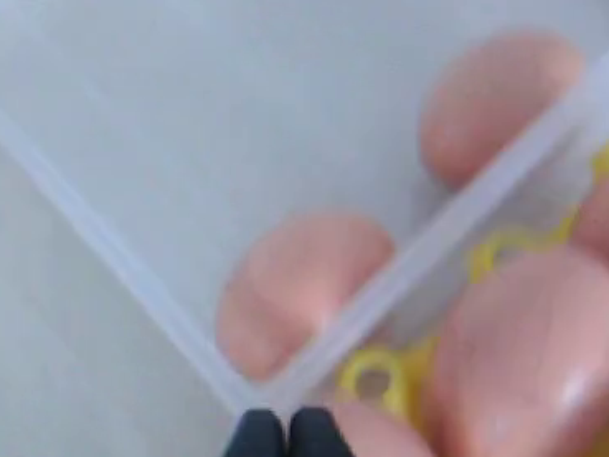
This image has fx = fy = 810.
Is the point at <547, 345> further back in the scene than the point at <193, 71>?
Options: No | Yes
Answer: No
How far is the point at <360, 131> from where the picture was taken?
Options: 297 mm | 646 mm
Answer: 297 mm
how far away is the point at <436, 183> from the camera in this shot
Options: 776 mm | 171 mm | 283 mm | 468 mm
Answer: 283 mm
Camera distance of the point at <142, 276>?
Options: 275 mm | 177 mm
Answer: 275 mm
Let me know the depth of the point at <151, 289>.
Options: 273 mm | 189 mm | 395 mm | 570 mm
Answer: 273 mm
